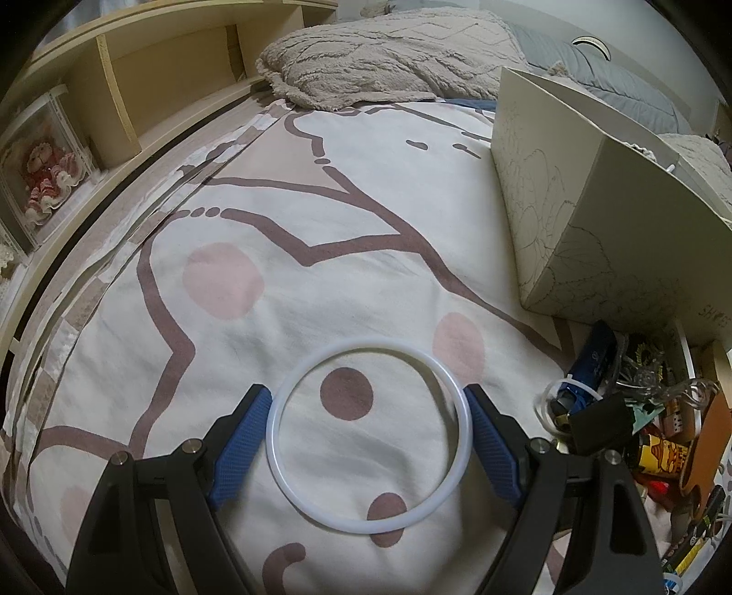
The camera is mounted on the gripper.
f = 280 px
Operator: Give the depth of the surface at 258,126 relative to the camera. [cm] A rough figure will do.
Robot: Roughly 25 cm.
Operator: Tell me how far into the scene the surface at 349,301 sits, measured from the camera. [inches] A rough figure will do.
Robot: About 5 in.
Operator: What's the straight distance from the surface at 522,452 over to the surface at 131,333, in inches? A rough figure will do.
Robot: Around 7 in, point to point.
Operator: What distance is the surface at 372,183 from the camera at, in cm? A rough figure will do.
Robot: Estimated at 20 cm.
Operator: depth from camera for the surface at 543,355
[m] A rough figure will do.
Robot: The depth is 0.13 m.
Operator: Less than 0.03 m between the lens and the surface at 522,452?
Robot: No
